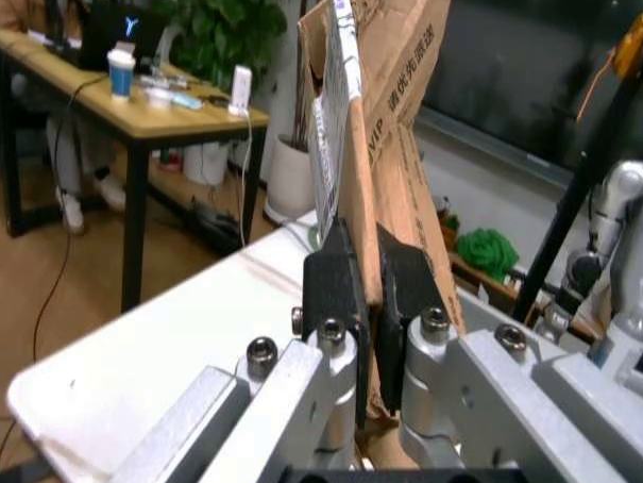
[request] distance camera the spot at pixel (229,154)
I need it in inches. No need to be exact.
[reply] The depth is 116 inches.
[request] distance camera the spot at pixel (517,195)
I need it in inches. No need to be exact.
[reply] The depth is 89 inches.
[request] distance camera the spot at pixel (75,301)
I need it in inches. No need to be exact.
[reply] The depth is 61 inches.
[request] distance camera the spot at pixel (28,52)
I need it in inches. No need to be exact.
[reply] The depth is 54 inches.
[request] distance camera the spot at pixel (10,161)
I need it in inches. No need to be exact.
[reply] The depth is 64 inches.
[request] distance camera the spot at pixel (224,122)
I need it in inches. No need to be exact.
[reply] The depth is 59 inches.
